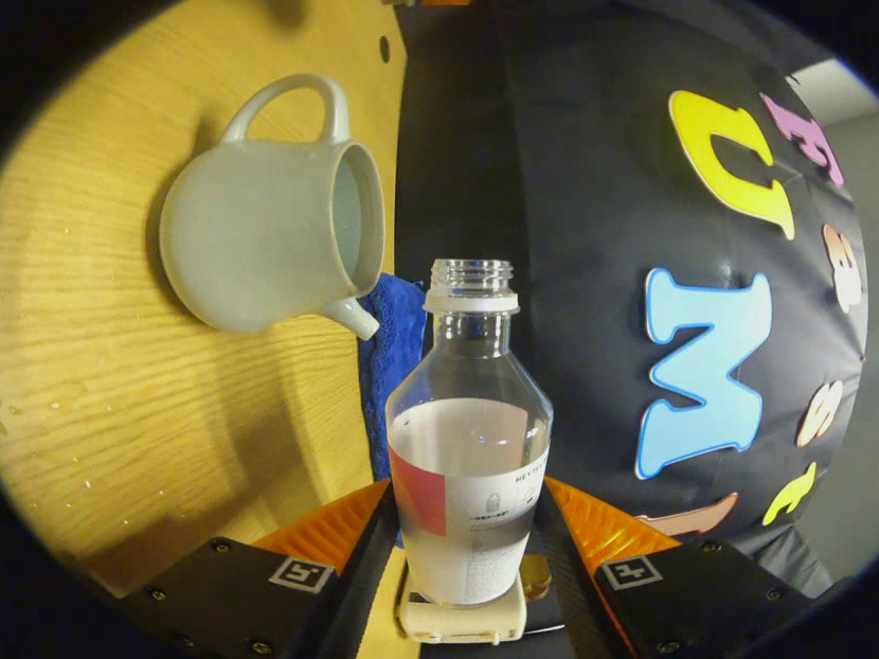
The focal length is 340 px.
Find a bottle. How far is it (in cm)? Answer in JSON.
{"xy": [468, 406], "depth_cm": 9.2}
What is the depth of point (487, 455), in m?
0.09
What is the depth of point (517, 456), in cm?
9.0
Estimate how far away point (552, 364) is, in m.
0.44
